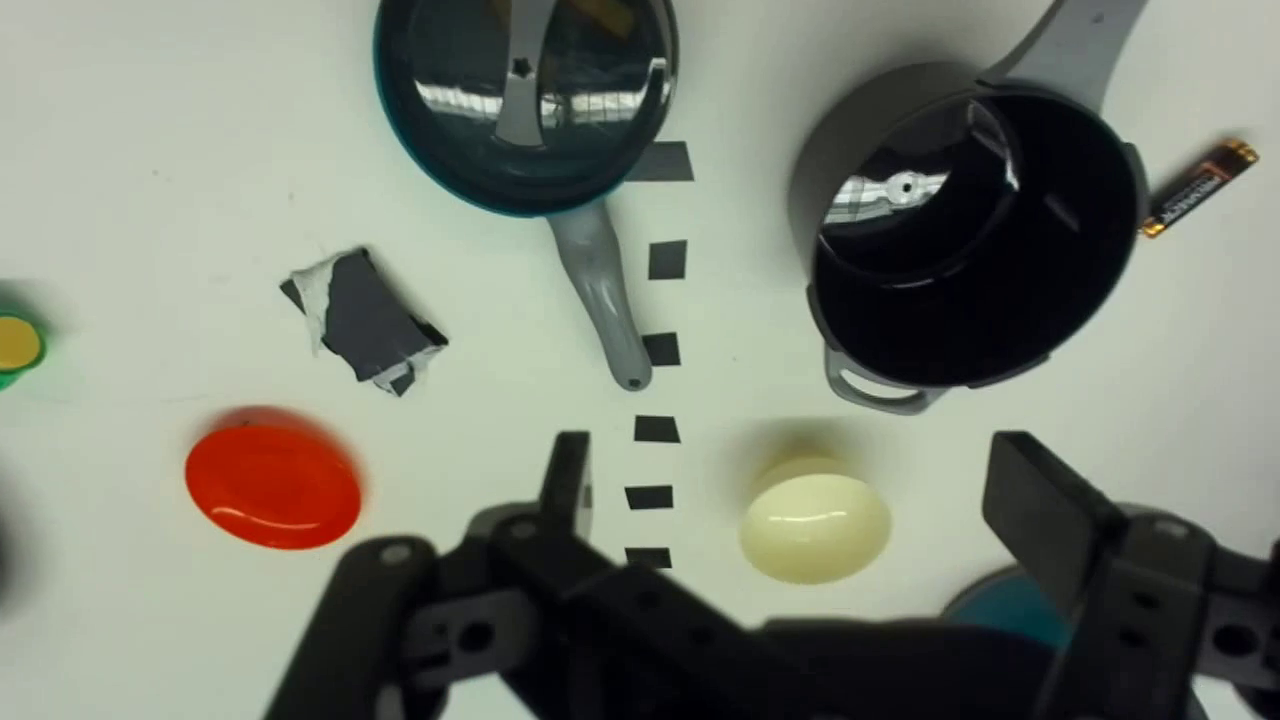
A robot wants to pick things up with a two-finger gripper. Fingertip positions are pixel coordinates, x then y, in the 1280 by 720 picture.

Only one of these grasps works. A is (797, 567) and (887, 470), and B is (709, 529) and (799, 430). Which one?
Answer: A

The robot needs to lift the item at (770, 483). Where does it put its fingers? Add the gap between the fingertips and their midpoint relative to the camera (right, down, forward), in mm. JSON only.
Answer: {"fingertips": [[748, 465], [893, 501]], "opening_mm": 90, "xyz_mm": [103, 69, 421]}

